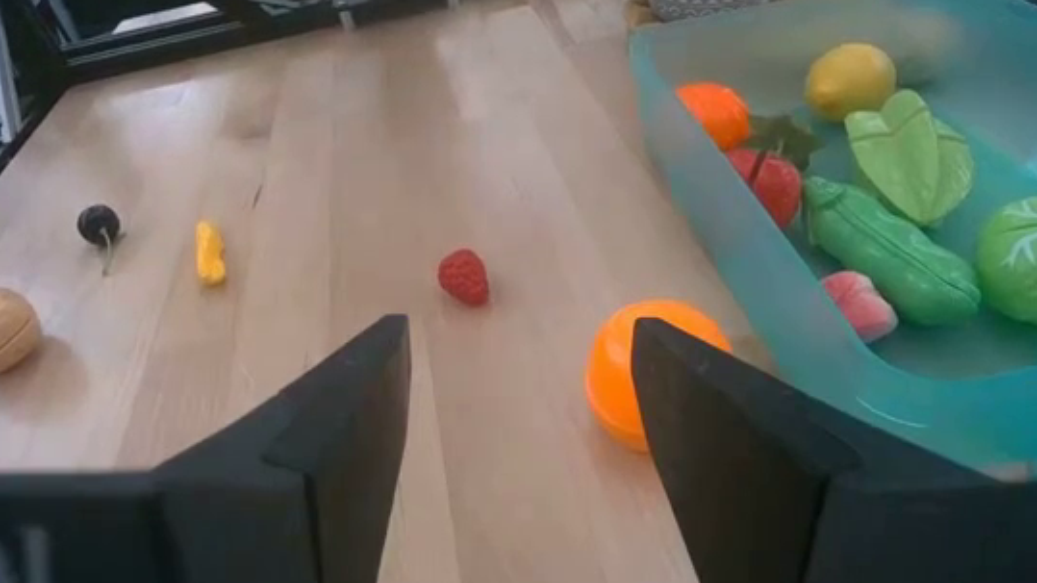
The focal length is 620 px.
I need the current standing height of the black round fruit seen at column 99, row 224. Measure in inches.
0.8 inches.
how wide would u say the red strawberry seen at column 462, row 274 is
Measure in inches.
0.9 inches.
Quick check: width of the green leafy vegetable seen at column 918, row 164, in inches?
1.7 inches.
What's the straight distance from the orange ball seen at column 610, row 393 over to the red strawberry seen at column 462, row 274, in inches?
4.0 inches.
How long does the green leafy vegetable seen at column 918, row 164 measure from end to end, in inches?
2.4 inches.
